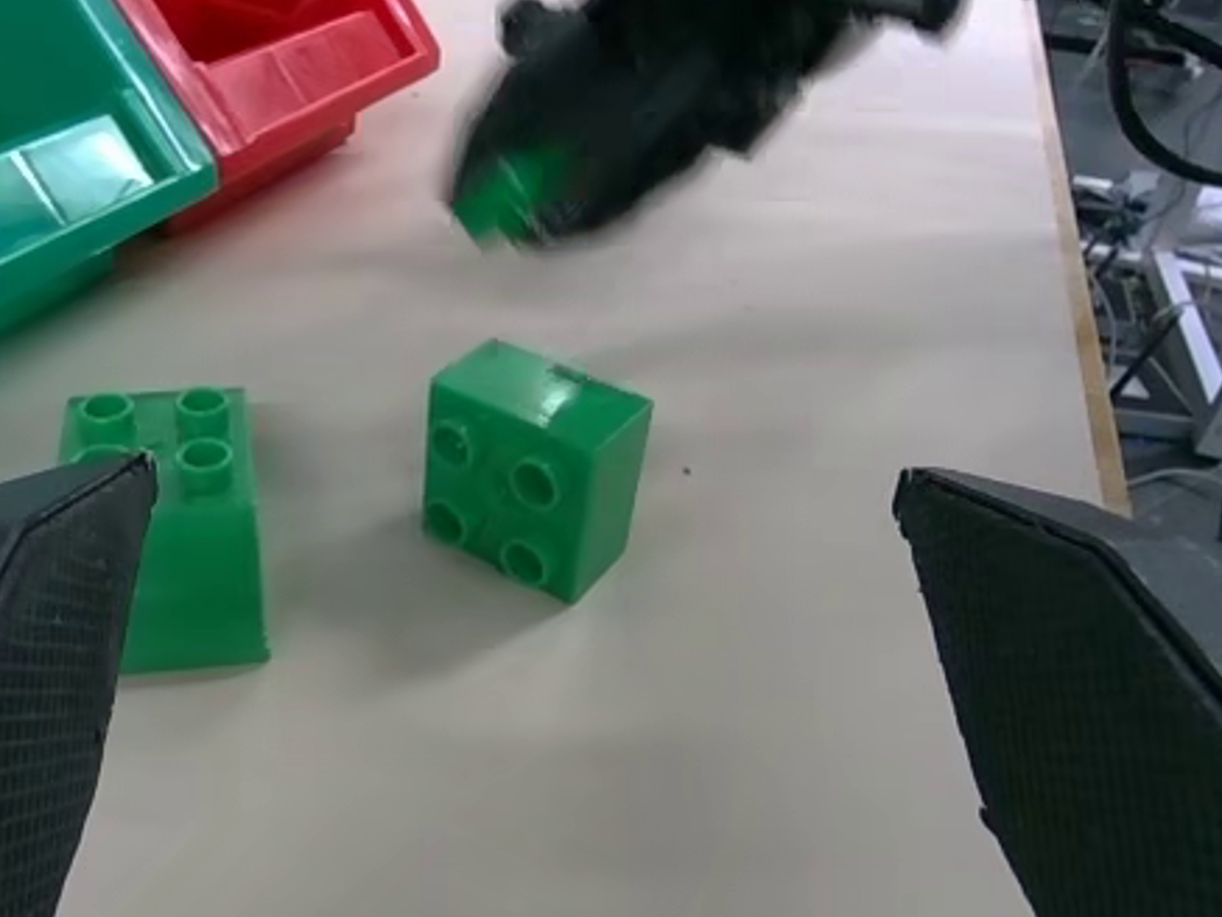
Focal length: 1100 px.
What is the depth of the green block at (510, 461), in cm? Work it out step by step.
Physical span ≈ 3.7 cm
Edge pixels: (429, 429), (634, 510)
Span in the image = √((634 - 429)² + (510 - 429)²) = 220 px
Distance from the camera = focal length × physical span / span in the image = 1100 × 3.7 / 220 = 18.5 cm
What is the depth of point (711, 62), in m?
0.23
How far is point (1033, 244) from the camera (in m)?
0.32
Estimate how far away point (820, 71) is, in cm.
23.9
